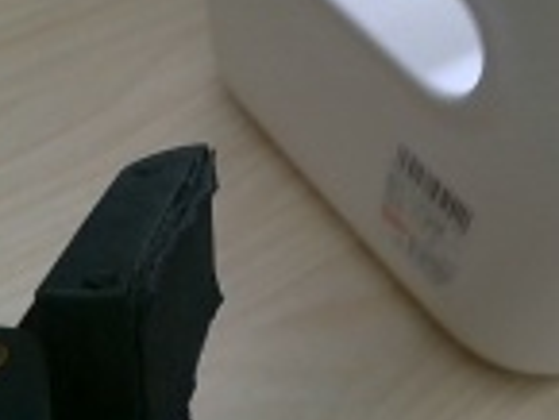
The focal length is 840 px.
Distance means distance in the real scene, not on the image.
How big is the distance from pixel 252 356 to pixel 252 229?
0.138 feet

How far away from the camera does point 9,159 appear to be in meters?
0.268

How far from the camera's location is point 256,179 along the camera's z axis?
0.265 m

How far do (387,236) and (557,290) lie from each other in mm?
51

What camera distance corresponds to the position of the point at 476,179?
0.172m

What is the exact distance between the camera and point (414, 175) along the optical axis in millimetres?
191

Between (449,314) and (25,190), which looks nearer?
(449,314)

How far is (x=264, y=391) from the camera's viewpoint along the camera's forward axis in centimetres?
22.2

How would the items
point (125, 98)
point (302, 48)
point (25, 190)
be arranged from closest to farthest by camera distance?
point (302, 48), point (25, 190), point (125, 98)

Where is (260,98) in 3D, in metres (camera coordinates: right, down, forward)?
(-0.005, -0.034, 0.252)

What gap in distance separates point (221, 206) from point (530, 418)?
10.8 centimetres

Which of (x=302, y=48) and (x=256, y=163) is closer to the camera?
(x=302, y=48)

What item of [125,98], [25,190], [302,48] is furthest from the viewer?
[125,98]

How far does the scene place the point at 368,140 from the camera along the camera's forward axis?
0.202m

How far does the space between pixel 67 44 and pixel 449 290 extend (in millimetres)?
169

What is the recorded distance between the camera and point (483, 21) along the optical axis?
144mm

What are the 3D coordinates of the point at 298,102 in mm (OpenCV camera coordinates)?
(6, -30, 228)

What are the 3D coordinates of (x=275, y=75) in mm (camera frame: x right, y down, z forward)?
(-1, -38, 234)

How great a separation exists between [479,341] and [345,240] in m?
0.057

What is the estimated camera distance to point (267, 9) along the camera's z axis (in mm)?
216

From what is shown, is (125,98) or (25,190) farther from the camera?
(125,98)

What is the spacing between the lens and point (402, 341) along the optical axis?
23.2 cm

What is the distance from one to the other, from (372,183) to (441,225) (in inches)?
1.04
